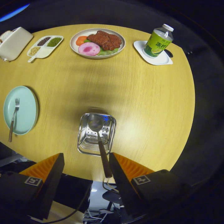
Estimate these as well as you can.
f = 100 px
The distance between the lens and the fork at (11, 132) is 24.1cm.
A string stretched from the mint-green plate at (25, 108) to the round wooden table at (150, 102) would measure 44.9cm.
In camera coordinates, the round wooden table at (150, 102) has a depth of 31.8cm.
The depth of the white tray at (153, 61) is 31.5cm.
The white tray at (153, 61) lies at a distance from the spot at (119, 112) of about 26.3cm.
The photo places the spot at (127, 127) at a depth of 31.0cm.
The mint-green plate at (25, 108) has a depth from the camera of 28.4cm.
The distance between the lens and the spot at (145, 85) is 32.0cm.
